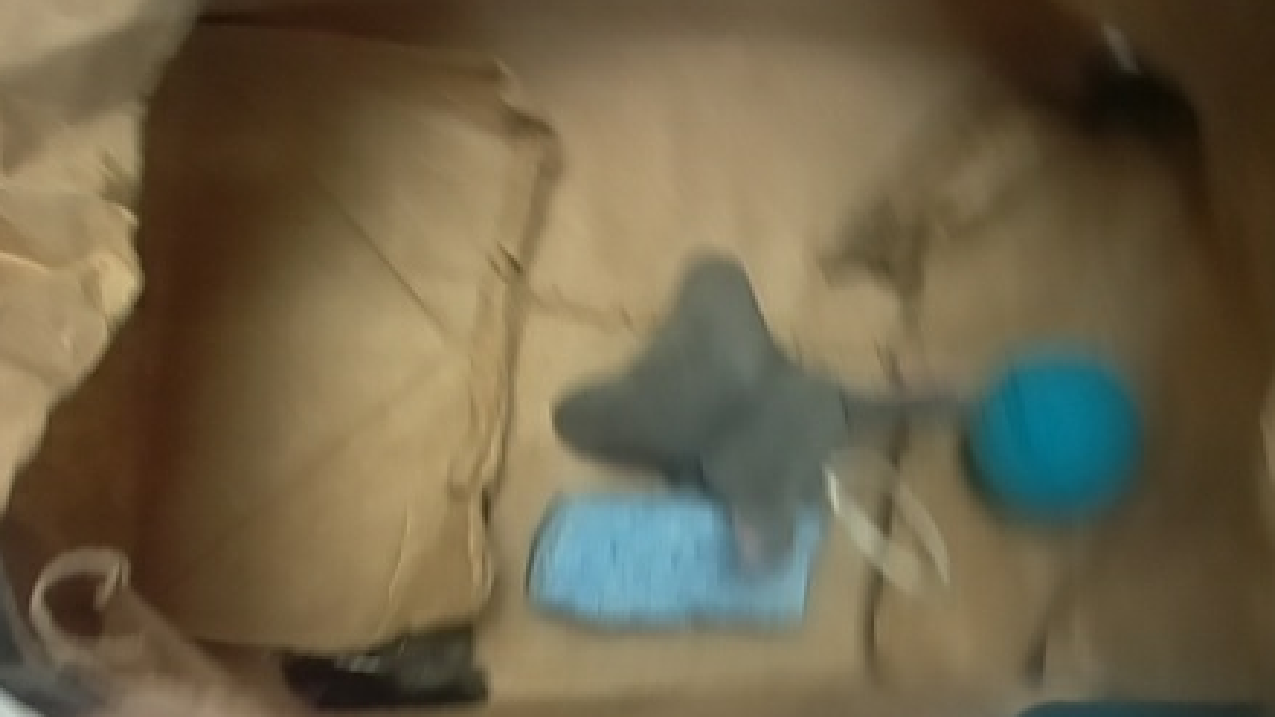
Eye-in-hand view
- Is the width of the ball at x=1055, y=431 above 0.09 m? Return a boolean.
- false
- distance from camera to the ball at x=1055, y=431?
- 224 mm from the camera.
